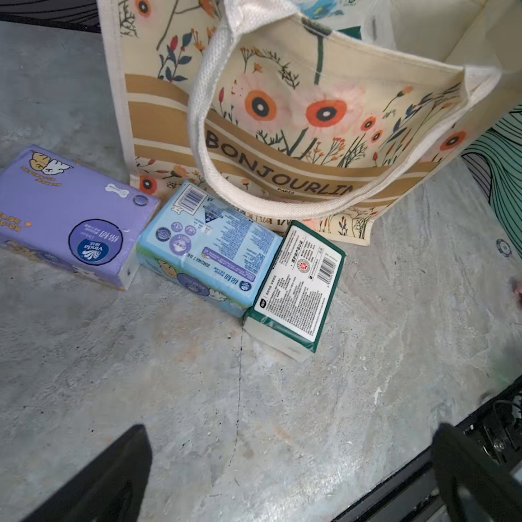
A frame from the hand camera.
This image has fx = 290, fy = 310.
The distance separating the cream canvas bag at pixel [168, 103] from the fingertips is 27 centimetres.
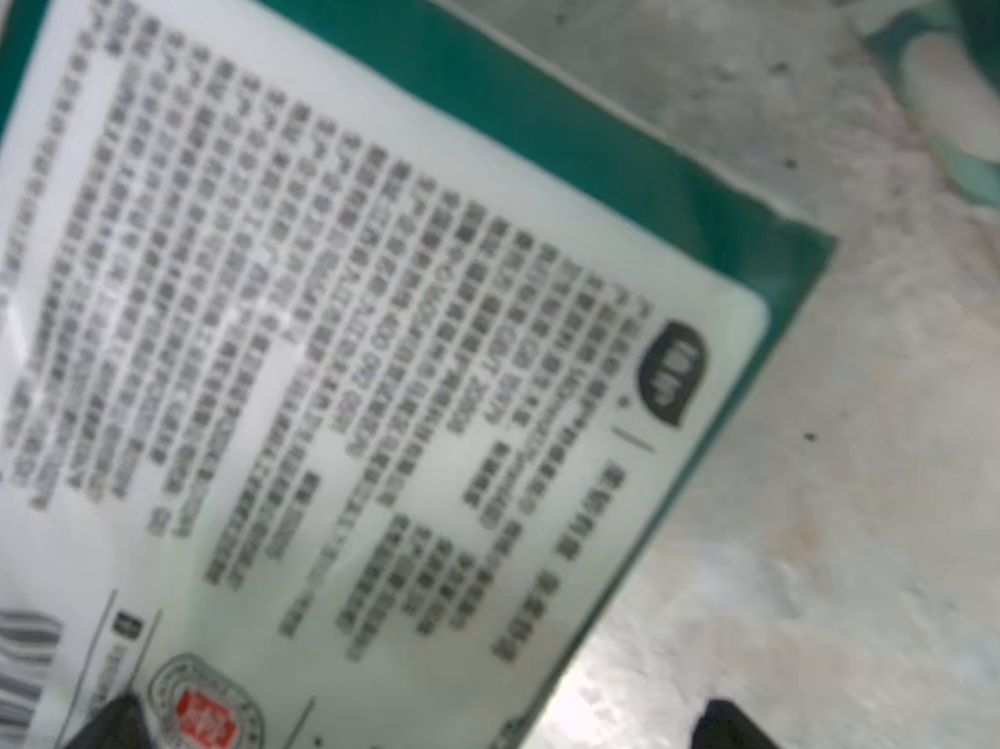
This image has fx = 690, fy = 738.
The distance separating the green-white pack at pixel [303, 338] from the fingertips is 5 centimetres.
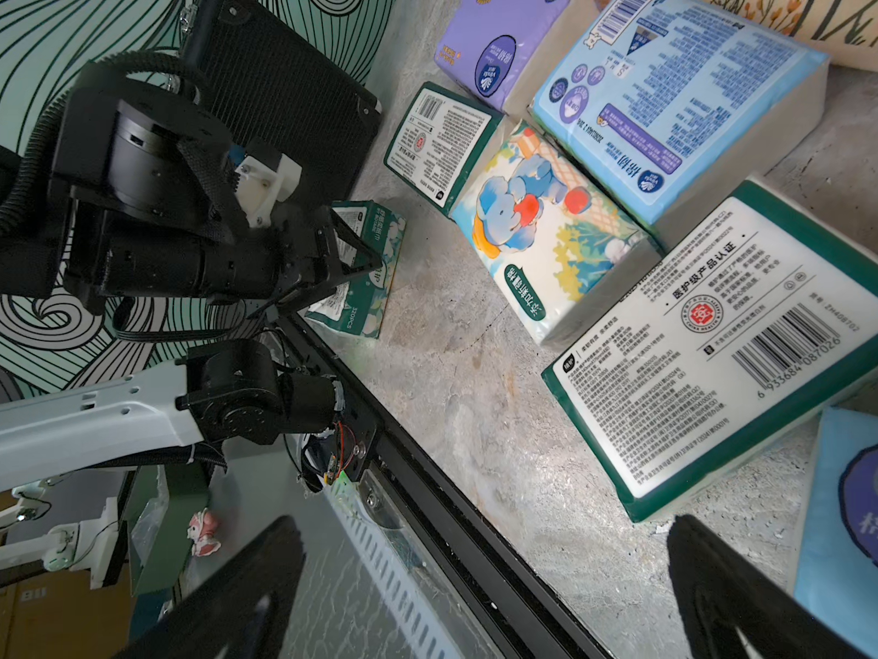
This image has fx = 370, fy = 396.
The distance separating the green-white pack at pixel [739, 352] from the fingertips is 14 centimetres.
